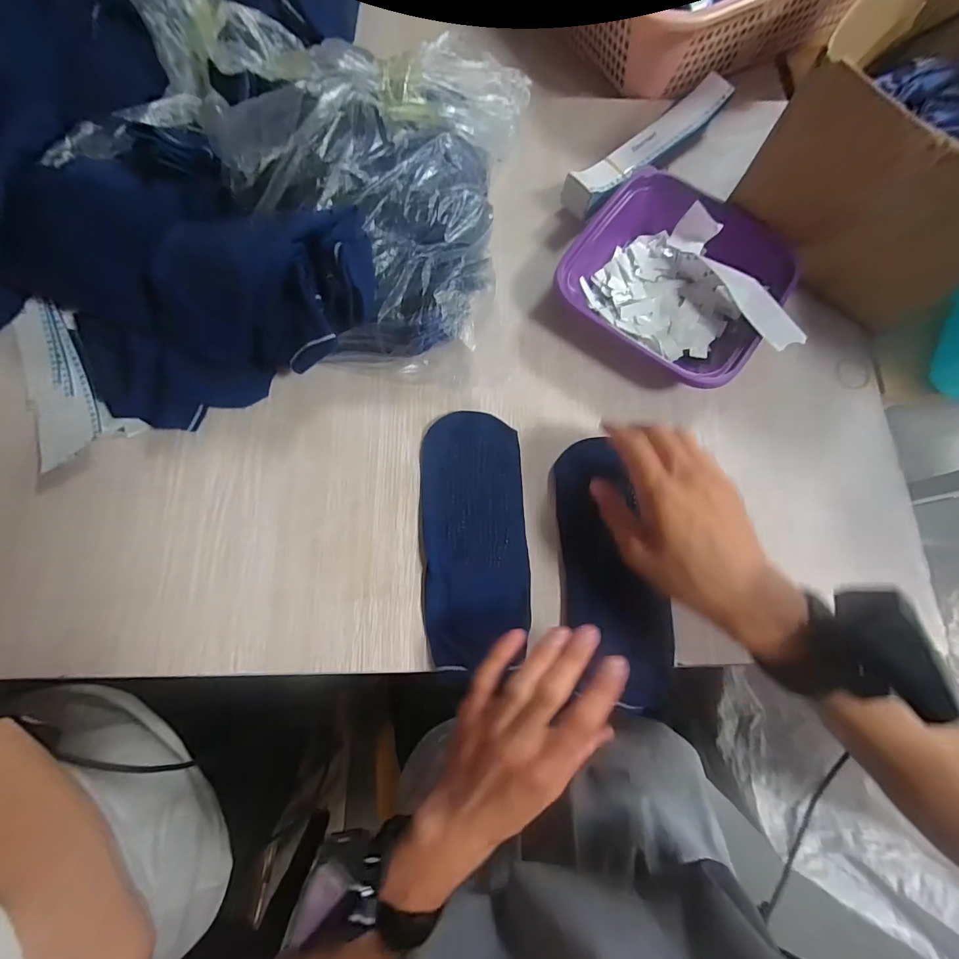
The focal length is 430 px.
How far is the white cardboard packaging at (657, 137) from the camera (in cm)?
44.6
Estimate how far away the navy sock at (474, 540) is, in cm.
35.6
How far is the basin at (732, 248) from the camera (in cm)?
40.2
